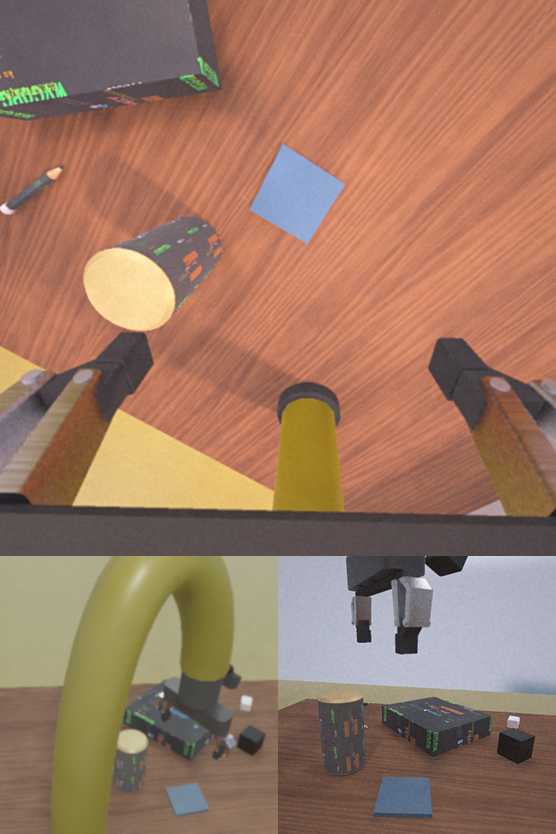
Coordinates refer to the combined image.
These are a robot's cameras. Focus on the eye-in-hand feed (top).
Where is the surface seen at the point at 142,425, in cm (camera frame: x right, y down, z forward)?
(-91.8, 100.2, 182.8)

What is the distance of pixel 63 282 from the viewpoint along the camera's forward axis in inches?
13.43

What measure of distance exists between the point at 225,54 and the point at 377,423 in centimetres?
47.8

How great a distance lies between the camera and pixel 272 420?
40.6 centimetres

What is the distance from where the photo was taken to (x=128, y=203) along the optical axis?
29.0cm

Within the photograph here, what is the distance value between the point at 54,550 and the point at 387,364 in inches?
14.05

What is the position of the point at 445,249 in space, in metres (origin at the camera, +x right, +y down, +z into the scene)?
(0.178, -0.030, 0.272)

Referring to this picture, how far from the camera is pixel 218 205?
11.04 inches

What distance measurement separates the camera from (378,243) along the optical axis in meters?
0.278

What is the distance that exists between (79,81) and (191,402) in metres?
0.394

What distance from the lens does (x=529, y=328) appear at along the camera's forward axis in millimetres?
298

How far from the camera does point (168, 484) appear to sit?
6.860ft

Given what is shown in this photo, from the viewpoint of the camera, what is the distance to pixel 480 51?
20.6 centimetres

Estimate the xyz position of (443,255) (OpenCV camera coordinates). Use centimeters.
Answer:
(17.8, -2.4, 27.5)

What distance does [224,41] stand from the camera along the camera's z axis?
22.4 cm
